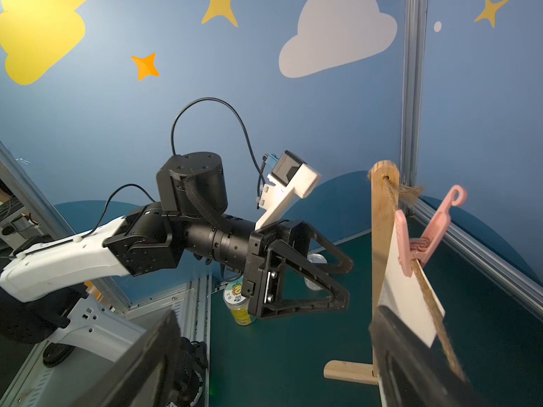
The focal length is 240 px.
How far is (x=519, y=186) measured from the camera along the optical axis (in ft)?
1.534

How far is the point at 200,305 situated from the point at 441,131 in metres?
0.817

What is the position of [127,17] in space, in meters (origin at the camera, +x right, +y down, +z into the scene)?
(-0.287, -0.346, 0.448)

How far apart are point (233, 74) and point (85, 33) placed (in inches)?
11.61

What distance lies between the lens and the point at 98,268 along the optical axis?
1.004 feet

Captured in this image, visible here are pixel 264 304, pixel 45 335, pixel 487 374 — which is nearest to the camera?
pixel 264 304

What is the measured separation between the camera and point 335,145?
66.7 centimetres

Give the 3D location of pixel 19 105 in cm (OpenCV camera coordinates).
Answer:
(-53.2, -19.3, 48.0)

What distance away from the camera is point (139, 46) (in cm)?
47.4

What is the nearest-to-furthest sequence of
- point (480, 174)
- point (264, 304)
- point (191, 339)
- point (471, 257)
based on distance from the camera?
point (264, 304) < point (480, 174) < point (471, 257) < point (191, 339)

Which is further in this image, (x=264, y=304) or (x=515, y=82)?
(x=515, y=82)

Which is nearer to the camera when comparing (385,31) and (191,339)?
(385,31)

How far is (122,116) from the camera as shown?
1.733ft

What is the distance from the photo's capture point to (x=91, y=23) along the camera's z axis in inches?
17.39

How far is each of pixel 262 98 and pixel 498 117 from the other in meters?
0.491

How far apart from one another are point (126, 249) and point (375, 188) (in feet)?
0.987

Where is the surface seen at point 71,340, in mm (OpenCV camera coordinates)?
(-323, 205, 387)

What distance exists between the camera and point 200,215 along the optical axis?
0.907 feet

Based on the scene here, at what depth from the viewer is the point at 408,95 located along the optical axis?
2.056 ft

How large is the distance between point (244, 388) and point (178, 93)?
2.120 ft

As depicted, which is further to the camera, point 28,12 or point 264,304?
point 28,12

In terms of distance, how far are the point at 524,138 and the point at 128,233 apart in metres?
0.673

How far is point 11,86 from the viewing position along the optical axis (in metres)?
0.464
